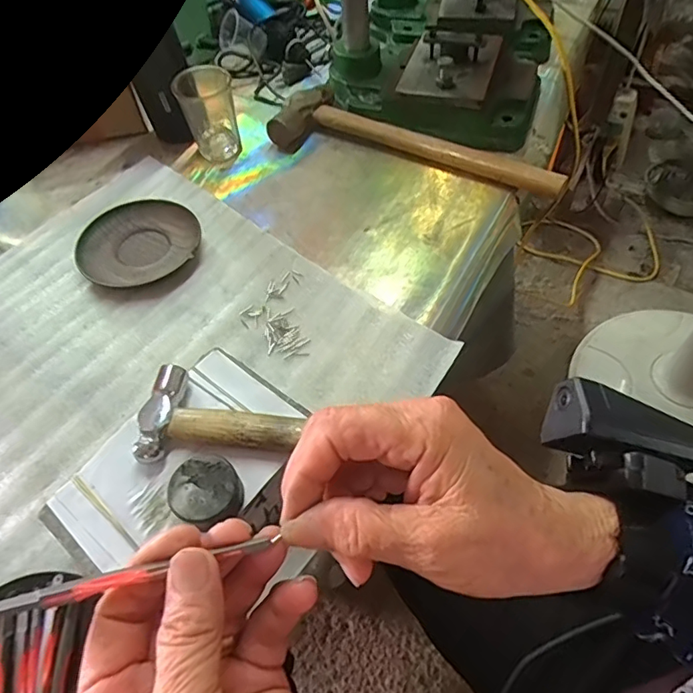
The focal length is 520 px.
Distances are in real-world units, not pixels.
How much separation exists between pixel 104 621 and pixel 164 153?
0.546 meters

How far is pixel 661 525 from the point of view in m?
0.209

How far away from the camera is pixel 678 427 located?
0.235 meters

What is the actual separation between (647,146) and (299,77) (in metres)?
1.224

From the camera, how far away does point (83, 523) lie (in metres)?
0.297

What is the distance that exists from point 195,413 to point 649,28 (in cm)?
107.3

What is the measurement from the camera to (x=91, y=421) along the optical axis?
1.317 ft

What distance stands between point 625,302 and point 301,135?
90.0 centimetres

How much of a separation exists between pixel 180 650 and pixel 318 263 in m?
0.364

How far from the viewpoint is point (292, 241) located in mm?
511

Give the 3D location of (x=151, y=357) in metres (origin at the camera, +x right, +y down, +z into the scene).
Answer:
(-0.161, 0.009, 0.432)

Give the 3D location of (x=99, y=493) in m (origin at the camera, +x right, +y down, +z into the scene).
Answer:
(-0.144, 0.086, 0.306)

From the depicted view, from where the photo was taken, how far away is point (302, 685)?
0.767 m

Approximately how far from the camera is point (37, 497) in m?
0.369

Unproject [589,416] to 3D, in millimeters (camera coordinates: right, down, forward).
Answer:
(102, 29, 220)

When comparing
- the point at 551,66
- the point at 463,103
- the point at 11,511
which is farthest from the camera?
the point at 551,66

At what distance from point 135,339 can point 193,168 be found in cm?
24.7

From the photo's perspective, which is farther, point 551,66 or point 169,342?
point 551,66

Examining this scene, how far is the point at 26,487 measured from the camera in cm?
37.4

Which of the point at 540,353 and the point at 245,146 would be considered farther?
the point at 540,353

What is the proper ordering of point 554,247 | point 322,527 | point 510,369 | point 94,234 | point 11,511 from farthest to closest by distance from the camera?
point 554,247 > point 510,369 > point 94,234 > point 11,511 > point 322,527

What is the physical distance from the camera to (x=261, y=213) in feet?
1.756
